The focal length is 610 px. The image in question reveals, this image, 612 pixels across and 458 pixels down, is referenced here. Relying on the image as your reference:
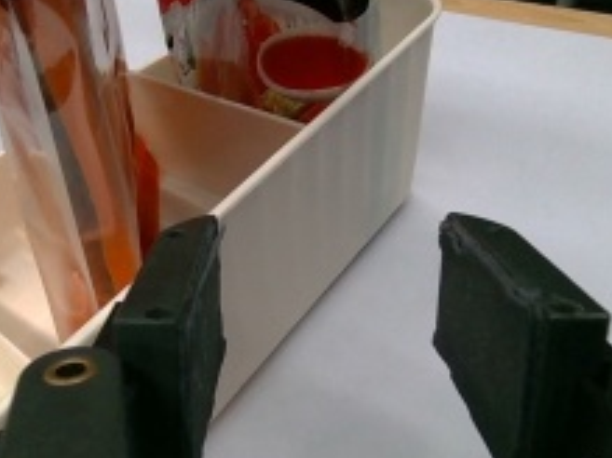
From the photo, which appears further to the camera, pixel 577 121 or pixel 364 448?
pixel 577 121

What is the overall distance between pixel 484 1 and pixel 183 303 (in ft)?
1.533

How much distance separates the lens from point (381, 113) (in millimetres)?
213

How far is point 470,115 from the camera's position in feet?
1.096

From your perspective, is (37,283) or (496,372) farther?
(37,283)

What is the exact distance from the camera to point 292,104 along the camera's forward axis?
0.226 meters

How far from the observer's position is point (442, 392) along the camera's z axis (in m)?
0.214

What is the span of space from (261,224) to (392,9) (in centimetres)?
12.7

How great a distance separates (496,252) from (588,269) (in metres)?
0.187

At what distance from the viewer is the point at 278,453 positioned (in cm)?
20.1

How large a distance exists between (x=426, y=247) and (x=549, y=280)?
188mm

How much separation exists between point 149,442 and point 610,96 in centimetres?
33.8

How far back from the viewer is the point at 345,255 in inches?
9.52

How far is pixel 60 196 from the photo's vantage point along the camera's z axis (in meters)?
0.104

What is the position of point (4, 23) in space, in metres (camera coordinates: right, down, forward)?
(-0.044, -0.030, 0.085)

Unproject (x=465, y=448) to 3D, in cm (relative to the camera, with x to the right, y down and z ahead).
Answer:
(5.1, 7.1, 19.9)

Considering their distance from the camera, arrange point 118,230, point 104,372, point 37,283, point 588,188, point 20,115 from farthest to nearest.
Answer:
1. point 588,188
2. point 37,283
3. point 118,230
4. point 20,115
5. point 104,372

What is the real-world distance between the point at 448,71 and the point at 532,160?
0.094m

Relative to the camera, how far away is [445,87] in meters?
0.356

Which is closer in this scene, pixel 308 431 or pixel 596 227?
pixel 308 431

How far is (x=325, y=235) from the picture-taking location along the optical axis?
0.216 m

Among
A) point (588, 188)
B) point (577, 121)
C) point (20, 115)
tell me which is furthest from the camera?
point (577, 121)

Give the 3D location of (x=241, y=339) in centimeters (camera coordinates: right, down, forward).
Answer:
(-2.1, 3.5, 19.4)
